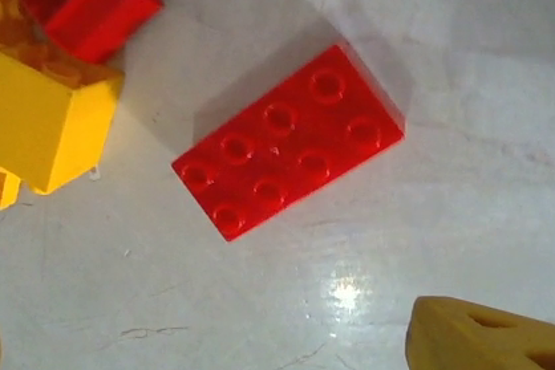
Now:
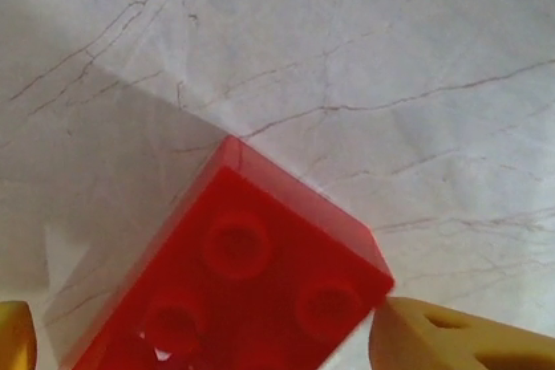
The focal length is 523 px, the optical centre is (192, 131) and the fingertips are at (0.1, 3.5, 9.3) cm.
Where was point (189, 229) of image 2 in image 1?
[305, 72]
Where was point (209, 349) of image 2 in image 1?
[292, 138]
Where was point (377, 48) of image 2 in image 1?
[449, 12]
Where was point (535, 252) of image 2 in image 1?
[502, 168]
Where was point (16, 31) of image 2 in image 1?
out of view
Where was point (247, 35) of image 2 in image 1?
out of view
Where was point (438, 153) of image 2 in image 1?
[464, 87]
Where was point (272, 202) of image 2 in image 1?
[355, 72]
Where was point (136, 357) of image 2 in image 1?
[252, 130]
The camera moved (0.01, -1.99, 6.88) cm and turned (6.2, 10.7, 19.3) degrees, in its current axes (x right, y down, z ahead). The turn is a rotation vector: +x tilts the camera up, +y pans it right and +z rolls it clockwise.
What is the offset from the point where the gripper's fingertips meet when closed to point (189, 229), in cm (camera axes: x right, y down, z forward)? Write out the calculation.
Same point in image 1: (305, 72)
Lens distortion: small
Without the rotation = (305, 72) rotated by (-6.2, -10.7, -19.3) degrees = (191, 112)
Disparity in y = 112 − 229 = -117 px
Pixels from centre = 112 − 131 = -19 px
Depth = (focal length × move down − pixels from centre × move ahead) ÷ disparity = (523 × (-1.99) − (-19) × 6.88) ÷ (-117) = (-1040.77 − (-130.72)) ÷ (-117) = -910.05 ÷ (-117) = 7.8 cm
Right of the camera = (x − centre x) × depth ÷ focal length = (189 − 192) × 7.8 ÷ 523 = 0.0 cm
Down from the camera = (y − centre y) × depth ÷ focal length = (229 − 131) × 7.8 ÷ 523 = 1.5 cm
From the fingertips = (right, down, depth) − fingertips = (0.0, 1.5, 7.8) − (0.1, 3.5, 9.3) = (-0.1, -2.0, -1.5) cm
Between the fingers? no
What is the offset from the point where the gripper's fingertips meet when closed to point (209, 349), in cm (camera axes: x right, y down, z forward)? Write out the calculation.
Same point in image 1: (292, 138)
Lens distortion: small
Without the rotation = (292, 138) rotated by (-6.2, -10.7, -19.3) degrees = (201, 176)
Disparity in y = 176 − 349 = -173 px
Pixels from centre = 176 − 131 = 45 px
Depth = (focal length × move down − pixels from centre × move ahead) ÷ disparity = (523 × (-1.99) − 45 × 6.88) ÷ (-173) = (-1040.77 − 309.6) ÷ (-173) = -1350.37 ÷ (-173) = 7.8 cm
Right of the camera = (x − centre x) × depth ÷ focal length = (209 − 192) × 7.8 ÷ 523 = 0.3 cm
Down from the camera = (y − centre y) × depth ÷ focal length = (349 − 131) × 7.8 ÷ 523 = 3.3 cm
From the fingertips = (right, down, depth) − fingertips = (0.3, 3.3, 7.8) − (0.1, 3.5, 9.3) = (0.2, -0.2, -1.5) cm
Between the fingers? yes
